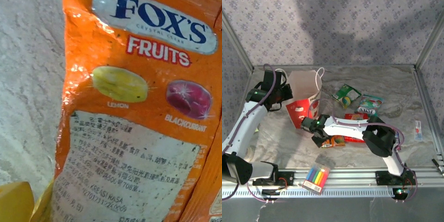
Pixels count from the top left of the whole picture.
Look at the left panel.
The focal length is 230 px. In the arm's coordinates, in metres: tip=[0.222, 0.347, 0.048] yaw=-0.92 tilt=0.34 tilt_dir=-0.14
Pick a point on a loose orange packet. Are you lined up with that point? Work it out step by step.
Loose orange packet: pixel (146, 100)
Spot straight below the gripper: (144, 191)
Error right in the image ≈ -0.002 m
Error up in the image ≈ 0.042 m
Image right, in the arm's axes = (cos(yaw), sin(yaw)) = (cos(-0.92), sin(-0.92)) = (0.606, -0.796)
Image up, in the arm's axes = (-sin(yaw), cos(yaw)) = (0.796, 0.606)
Move = error right * image right + error up * image up = -0.002 * (0.606, -0.796) + 0.042 * (0.796, 0.606) = (0.032, 0.027) m
New position = tip + move = (0.222, 0.347) + (0.032, 0.027) = (0.254, 0.374) m
Length of the move = sqrt(0.032^2 + 0.027^2) = 0.042 m
Lined up (within 0.02 m)? 0.042 >= 0.02, so no
